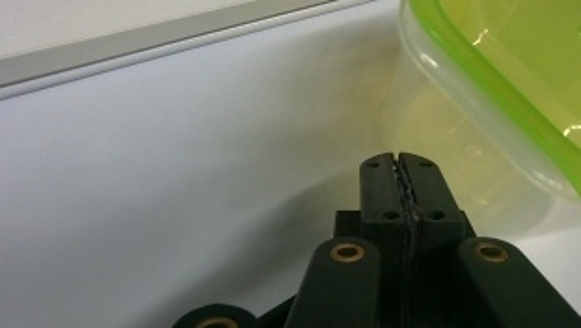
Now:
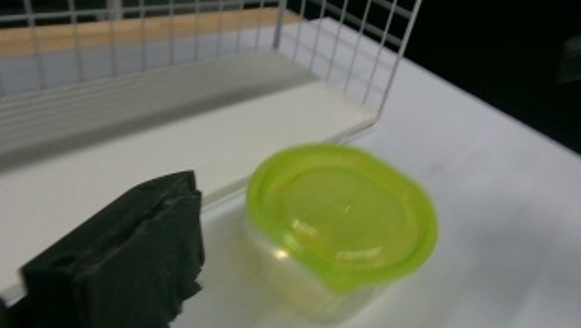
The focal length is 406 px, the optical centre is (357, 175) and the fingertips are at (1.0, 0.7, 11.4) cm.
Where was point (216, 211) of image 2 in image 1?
[312, 25]
